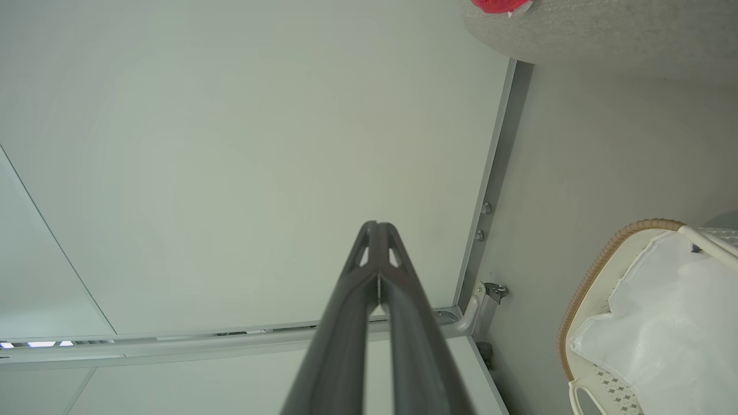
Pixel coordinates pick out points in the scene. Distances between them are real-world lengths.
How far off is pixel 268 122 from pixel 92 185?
474 millimetres

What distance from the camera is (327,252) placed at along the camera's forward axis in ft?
2.841

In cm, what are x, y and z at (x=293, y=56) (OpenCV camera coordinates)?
(-16.0, -32.4, 60.7)

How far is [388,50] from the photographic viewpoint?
0.619m

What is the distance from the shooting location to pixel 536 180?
0.693 meters

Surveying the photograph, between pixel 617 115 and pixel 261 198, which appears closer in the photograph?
pixel 617 115

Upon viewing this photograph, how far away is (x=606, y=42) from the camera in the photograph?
193 millimetres

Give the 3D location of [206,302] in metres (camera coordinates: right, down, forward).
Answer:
(-0.521, 0.313, 0.904)

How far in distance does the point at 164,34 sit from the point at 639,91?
878mm

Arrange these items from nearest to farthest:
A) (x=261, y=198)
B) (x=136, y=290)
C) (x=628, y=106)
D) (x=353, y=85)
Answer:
(x=628, y=106) < (x=353, y=85) < (x=261, y=198) < (x=136, y=290)

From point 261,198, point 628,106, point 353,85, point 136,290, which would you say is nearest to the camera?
point 628,106

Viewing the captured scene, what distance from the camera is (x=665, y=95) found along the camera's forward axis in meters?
0.401

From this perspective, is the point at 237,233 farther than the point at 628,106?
Yes

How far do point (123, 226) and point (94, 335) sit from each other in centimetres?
46.8

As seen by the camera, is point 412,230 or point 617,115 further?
point 412,230

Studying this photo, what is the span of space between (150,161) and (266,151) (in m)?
0.277

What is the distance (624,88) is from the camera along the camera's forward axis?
1.520 ft

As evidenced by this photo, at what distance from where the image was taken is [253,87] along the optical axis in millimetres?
627

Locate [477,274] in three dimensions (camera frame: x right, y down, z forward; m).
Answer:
(0.392, 0.246, 1.006)

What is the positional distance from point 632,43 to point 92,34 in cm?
84.5

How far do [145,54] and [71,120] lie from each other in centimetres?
23.9

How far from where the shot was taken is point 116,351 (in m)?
0.816

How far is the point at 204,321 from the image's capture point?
94.4 centimetres
